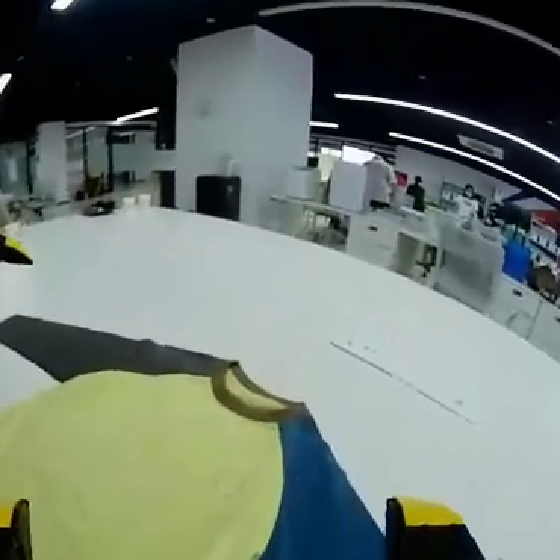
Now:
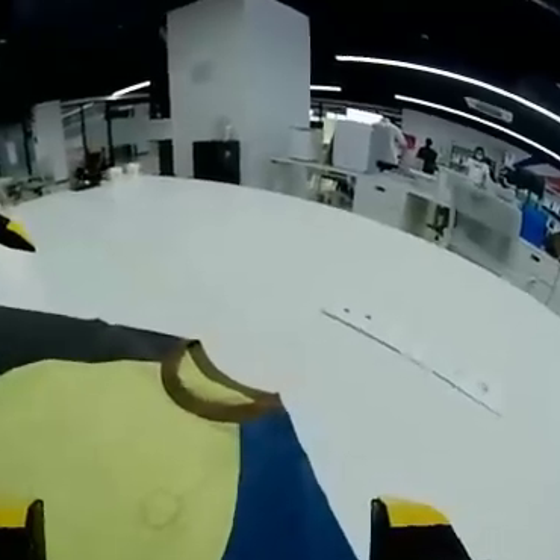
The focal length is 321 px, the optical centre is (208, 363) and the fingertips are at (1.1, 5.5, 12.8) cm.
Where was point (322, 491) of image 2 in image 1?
[345, 475]
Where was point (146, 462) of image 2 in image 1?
[209, 451]
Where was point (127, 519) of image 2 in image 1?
[200, 495]
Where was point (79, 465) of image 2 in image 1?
[153, 454]
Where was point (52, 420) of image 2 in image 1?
[123, 419]
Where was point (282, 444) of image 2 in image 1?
[311, 439]
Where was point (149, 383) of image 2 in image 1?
[202, 392]
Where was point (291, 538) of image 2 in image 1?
[325, 506]
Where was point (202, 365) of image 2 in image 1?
[242, 380]
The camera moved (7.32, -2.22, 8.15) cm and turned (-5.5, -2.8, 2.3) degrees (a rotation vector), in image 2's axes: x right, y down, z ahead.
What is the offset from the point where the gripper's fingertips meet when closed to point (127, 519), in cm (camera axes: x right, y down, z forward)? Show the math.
Match in image 1: (200, 495)
Lens distortion: too large to triangulate
Depth ≈ 21.9 cm
Right of the camera ≈ -6.2 cm
Down from the camera ≈ 11.9 cm
From the fingertips = (right, down, depth) - fingertips = (-6.2, 11.9, 21.9) - (1.1, 5.5, 12.8) = (-7.3, 6.4, 9.1) cm
Would closing now pinch that exact spot? no
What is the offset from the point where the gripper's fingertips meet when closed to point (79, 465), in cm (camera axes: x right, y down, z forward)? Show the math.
Match in image 1: (153, 454)
Lens distortion: too large to triangulate
Depth ≈ 25.3 cm
Right of the camera ≈ -11.2 cm
Down from the camera ≈ 8.8 cm
From the fingertips = (right, down, depth) - fingertips = (-11.2, 8.8, 25.3) - (1.1, 5.5, 12.8) = (-12.3, 3.3, 12.5) cm
Would closing now pinch that exact spot? no
